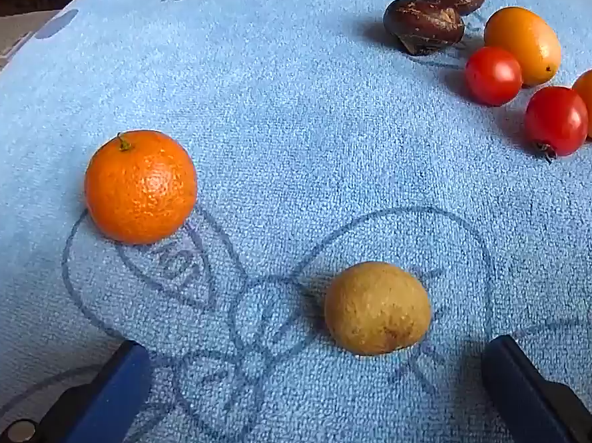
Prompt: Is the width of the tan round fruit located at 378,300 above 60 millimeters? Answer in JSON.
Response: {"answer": false}

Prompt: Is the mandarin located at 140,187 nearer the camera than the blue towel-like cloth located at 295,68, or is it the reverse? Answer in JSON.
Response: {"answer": "mandarin"}

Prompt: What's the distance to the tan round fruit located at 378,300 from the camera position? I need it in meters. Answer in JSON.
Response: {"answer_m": 0.096}

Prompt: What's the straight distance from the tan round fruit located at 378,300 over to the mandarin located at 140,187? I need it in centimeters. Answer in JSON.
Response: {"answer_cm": 7.5}

